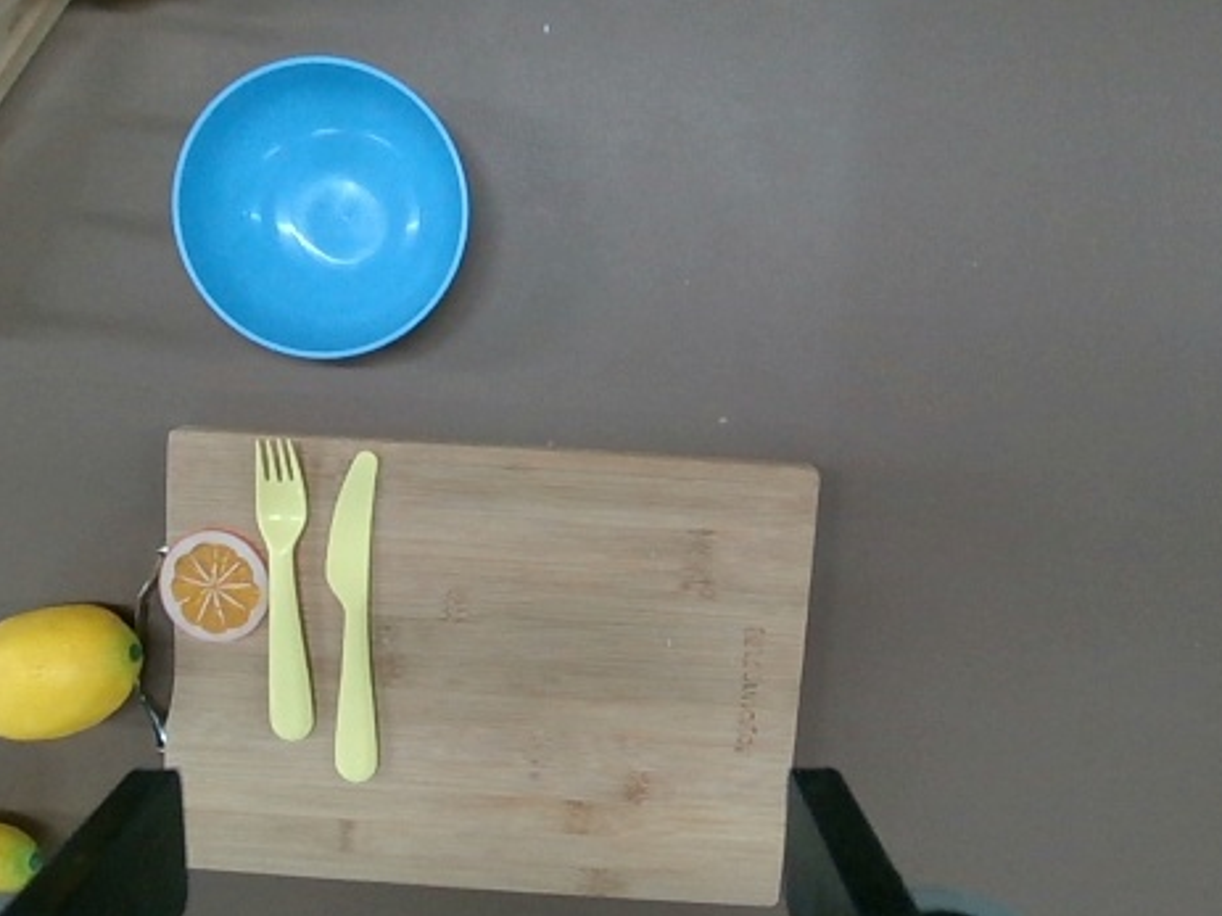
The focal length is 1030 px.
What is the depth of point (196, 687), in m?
0.534
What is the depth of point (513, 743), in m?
0.535
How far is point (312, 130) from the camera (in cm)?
48.9
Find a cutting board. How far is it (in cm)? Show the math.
Pixel: (592, 616)
Opposite edges: (176, 647), (798, 687)
Span in the image = sqrt((798 - 176)^2 + (687 - 647)^2) = 623 px
True span: about 32.4 cm
Distance from the camera = focal length * true span / span in the image = 1030 * 32.4 / 623 = 53.6 cm
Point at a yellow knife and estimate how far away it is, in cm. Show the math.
Pixel: (352, 513)
Opposite edges: (352, 463), (352, 780)
Span in the image = 780 - 463 = 317 px
True span: about 16.8 cm
Distance from the camera = focal length * true span / span in the image = 1030 * 16.8 / 317 = 54.6 cm
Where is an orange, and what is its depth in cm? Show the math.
Pixel: (212, 579)
Opposite edges: (159, 586), (265, 586)
Span in the image = 265 - 159 = 106 px
True span: about 5.5 cm
Distance from the camera = focal length * true span / span in the image = 1030 * 5.5 / 106 = 53.4 cm
